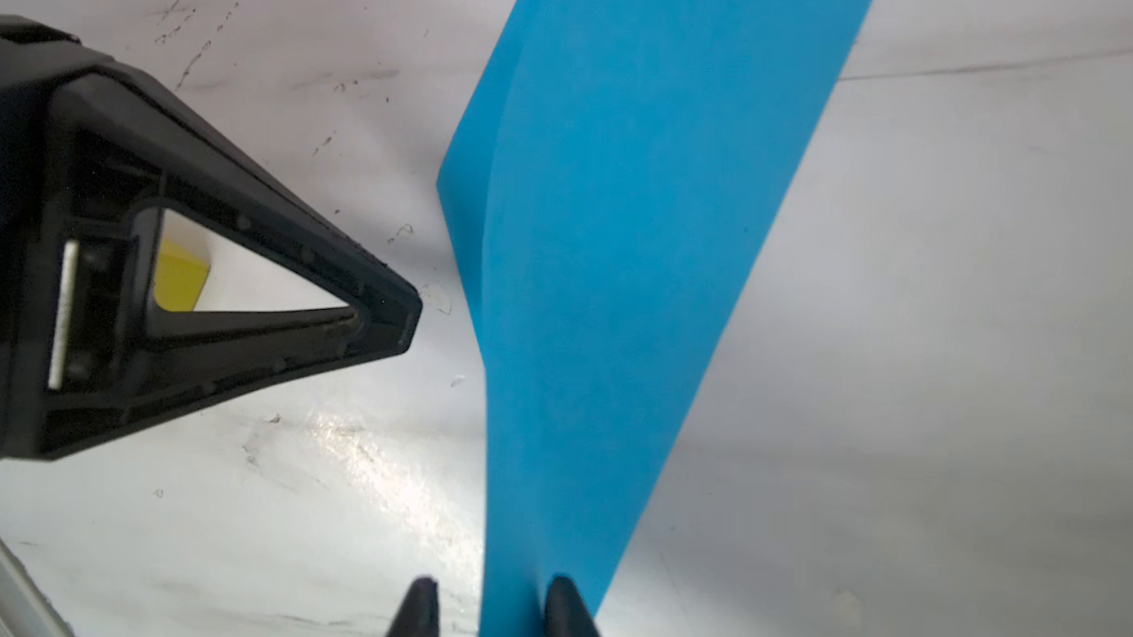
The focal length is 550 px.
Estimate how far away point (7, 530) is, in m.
0.225
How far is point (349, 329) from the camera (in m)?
0.131
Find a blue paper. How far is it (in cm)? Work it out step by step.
Location: (682, 27)
Edges: (452, 238), (715, 345)
Size in the image = sqrt((715 - 452)**2 + (345 - 238)**2) = 284 px
Real size ~ 8.5 cm
Depth = focal length * real size / size in the image = 550 * 8.5 / 284 = 16.5 cm
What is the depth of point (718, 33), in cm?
15.0
